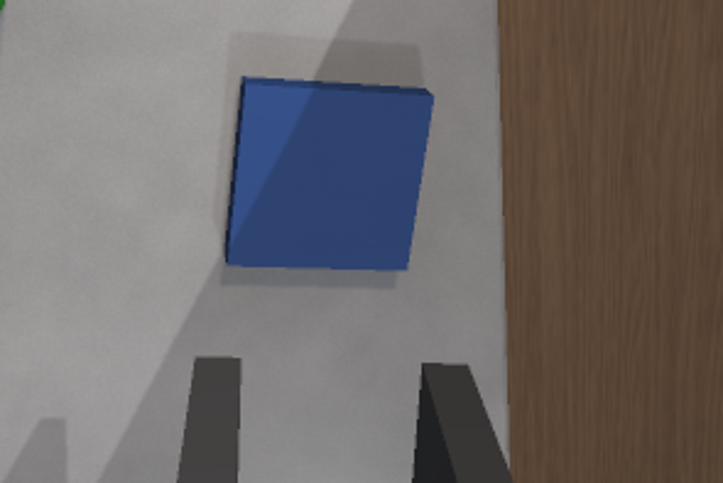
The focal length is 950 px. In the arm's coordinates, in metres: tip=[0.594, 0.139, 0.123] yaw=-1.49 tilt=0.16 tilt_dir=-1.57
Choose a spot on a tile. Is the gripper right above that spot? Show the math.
Tile: pixel (327, 175)
Spot straight below the gripper: (217, 127)
Error right in the image ≈ 0.029 m
Error up in the image ≈ -0.011 m
Image right, in the arm's axes = (cos(yaw), sin(yaw)) = (cos(-1.49), sin(-1.49)) = (0.081, -0.997)
Image up, in the arm's axes = (-sin(yaw), cos(yaw)) = (0.997, 0.081)
Move = error right * image right + error up * image up = 0.029 * (0.081, -0.997) + (-0.011) * (0.997, 0.081) = (-0.009, -0.030) m
Goal = tip + move = (0.594, 0.139) + (-0.009, -0.030) = (0.585, 0.109) m
Length of the move = sqrt((-0.009)^2 + (-0.030)^2) = 0.031 m
Lined up (within 0.02 m)? 0.031 >= 0.02, so no
